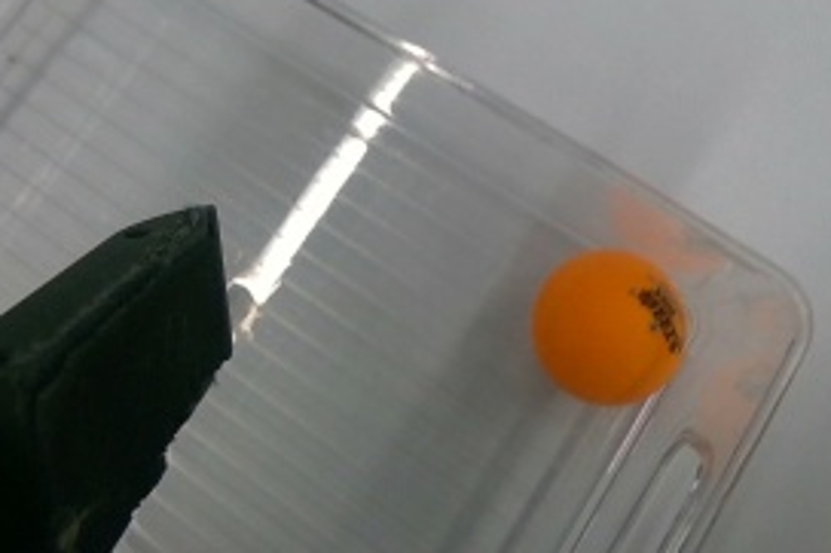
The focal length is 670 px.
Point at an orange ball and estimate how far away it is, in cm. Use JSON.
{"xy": [612, 310], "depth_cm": 16.8}
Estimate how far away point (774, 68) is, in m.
0.217
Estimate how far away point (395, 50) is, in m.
0.226
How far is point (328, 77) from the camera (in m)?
0.224
